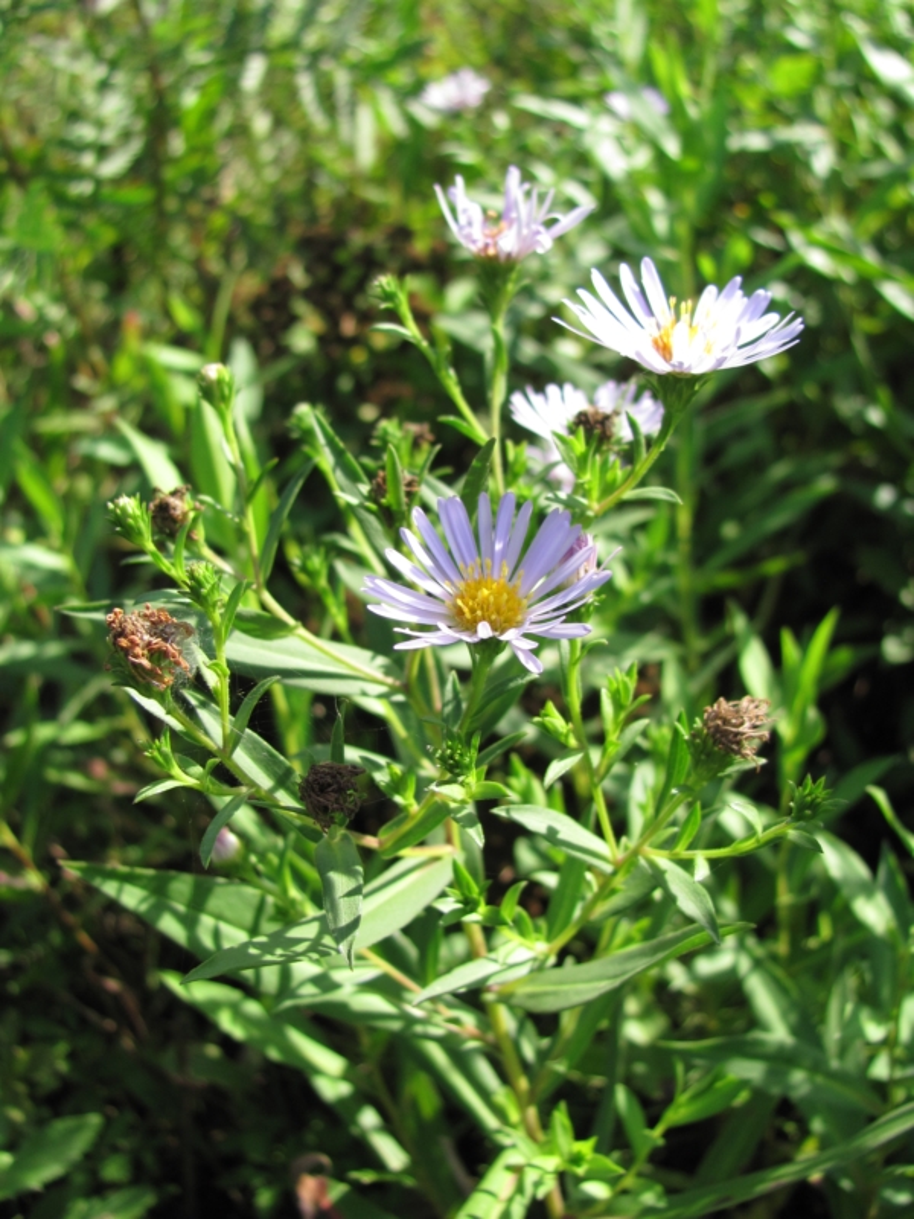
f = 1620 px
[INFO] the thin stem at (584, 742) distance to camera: 8.4 inches
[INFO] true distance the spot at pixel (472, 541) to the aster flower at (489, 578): 0.2 inches
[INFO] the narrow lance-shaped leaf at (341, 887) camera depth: 7.6 inches
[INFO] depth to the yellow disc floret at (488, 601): 8.3 inches
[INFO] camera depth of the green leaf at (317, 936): 8.2 inches
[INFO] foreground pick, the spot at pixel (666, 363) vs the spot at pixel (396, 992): the spot at pixel (666, 363)
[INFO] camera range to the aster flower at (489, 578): 8.4 inches
